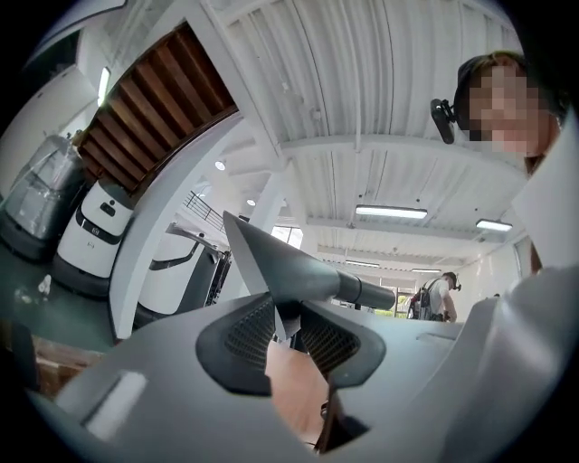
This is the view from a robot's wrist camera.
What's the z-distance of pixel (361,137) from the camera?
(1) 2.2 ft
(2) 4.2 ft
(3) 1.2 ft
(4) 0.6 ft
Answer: 2
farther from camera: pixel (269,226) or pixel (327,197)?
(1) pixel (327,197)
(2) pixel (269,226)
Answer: 1
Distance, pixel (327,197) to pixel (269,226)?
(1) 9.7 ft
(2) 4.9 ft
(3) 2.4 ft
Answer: 2
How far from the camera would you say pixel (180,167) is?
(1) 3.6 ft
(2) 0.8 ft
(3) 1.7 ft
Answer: 1
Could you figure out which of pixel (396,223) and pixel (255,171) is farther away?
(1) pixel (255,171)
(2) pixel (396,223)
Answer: 1
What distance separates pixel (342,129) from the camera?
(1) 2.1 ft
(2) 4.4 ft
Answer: 2
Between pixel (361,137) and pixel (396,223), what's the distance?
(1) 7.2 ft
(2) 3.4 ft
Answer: 1
